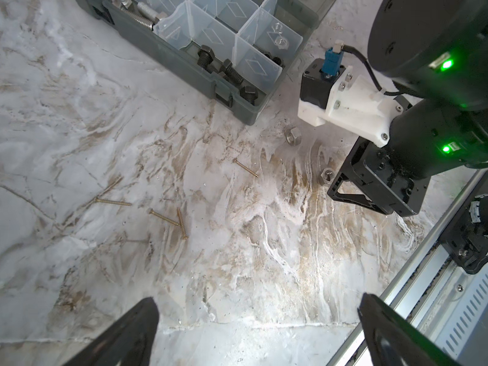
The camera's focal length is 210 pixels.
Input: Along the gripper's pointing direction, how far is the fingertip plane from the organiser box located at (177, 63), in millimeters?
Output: I'd say 255 mm.
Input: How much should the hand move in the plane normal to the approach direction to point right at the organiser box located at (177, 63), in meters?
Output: You'd move 0.107 m to the left and 0.107 m up.
